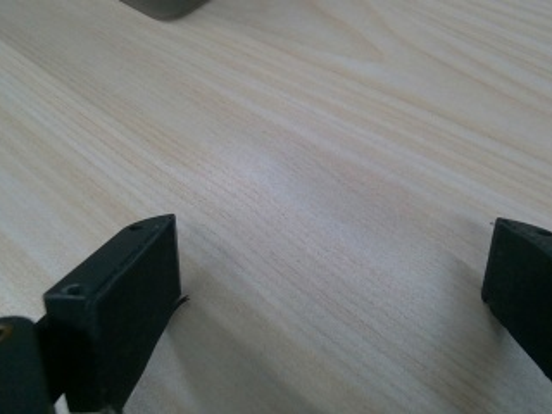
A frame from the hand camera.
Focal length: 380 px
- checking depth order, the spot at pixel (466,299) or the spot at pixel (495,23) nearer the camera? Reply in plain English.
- Of the spot at pixel (466,299) and the spot at pixel (495,23), the shallower in depth is the spot at pixel (466,299).
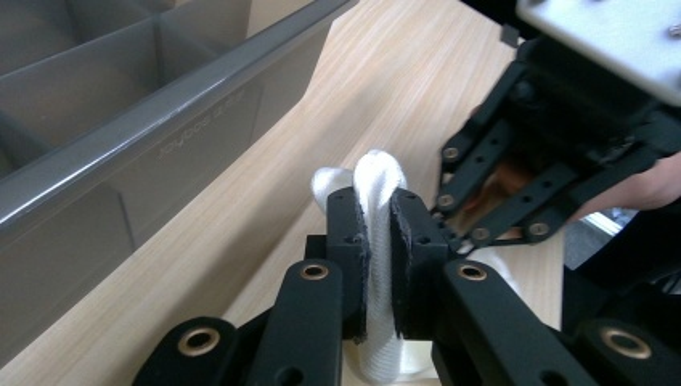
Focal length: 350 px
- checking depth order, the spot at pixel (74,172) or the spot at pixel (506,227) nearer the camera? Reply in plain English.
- Of the spot at pixel (74,172) and the spot at pixel (506,227), the shallower in depth is the spot at pixel (74,172).
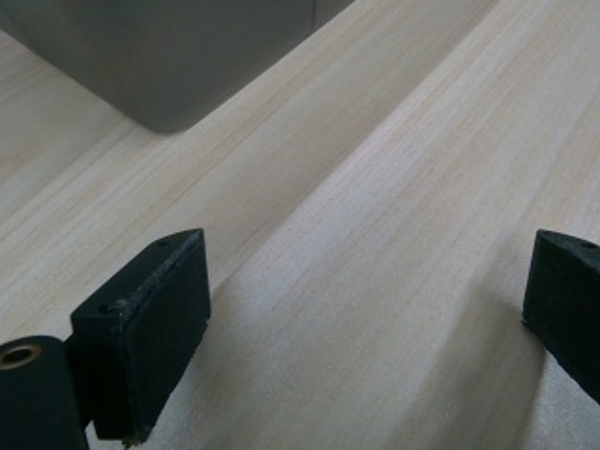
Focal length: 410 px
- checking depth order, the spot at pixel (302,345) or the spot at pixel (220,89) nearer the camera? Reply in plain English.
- Of the spot at pixel (302,345) and the spot at pixel (220,89), the shallower in depth is the spot at pixel (302,345).
